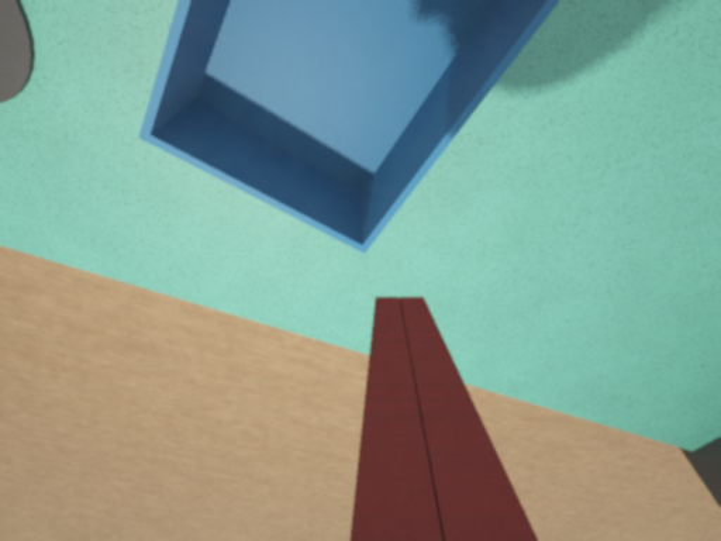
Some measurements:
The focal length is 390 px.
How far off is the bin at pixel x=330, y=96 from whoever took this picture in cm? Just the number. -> 24.4
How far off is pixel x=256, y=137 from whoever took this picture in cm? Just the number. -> 25.3
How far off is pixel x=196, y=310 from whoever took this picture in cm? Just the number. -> 161.6
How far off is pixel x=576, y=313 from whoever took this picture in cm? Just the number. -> 36.4
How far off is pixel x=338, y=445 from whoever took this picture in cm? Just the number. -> 227.7
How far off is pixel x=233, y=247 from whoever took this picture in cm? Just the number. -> 31.5
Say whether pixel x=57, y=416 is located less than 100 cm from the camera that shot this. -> Nope
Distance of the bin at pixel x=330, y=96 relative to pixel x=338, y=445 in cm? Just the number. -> 232.9
